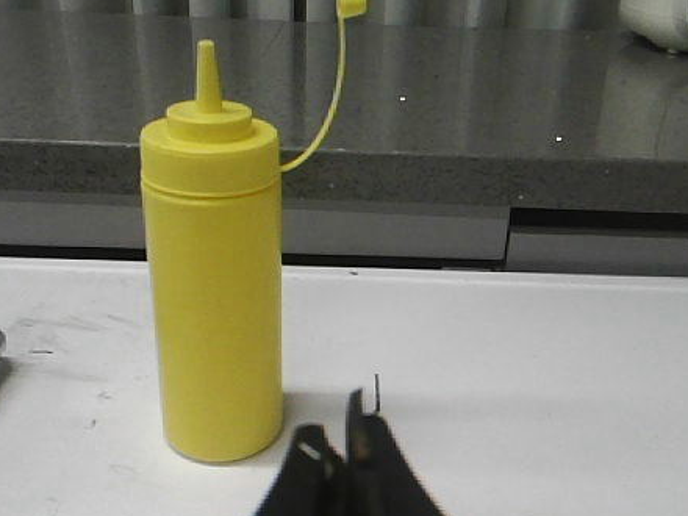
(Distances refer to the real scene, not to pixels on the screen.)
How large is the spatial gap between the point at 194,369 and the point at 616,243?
1.208ft

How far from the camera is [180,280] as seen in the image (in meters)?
0.343

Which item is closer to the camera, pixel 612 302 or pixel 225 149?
pixel 225 149

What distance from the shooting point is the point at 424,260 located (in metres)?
0.608

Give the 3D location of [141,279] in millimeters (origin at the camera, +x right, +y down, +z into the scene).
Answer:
(-150, 16, 569)

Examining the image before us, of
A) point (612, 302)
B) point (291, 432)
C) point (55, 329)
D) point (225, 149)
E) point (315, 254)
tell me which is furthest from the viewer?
point (315, 254)

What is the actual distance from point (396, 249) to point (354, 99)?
17.1 cm

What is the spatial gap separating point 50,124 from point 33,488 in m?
0.314

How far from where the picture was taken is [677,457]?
405mm

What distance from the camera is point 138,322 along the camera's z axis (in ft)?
1.684

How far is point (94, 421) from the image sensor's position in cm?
41.6

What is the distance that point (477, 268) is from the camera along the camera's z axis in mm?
611

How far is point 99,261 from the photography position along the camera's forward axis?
1.943 feet

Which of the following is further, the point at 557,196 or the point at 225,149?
the point at 557,196

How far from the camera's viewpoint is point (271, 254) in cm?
35.5

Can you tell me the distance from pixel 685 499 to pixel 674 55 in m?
0.711

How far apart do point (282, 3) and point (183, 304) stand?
0.860m

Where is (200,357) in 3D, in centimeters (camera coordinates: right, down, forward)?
(-6.7, 4.7, 35.9)

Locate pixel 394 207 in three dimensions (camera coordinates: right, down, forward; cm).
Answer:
(3.9, -3.9, 58.6)

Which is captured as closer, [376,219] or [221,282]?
[221,282]

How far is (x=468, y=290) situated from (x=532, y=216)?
0.080 m

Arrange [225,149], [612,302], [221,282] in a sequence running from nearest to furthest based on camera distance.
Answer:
[225,149] → [221,282] → [612,302]

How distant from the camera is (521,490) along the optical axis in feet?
1.245
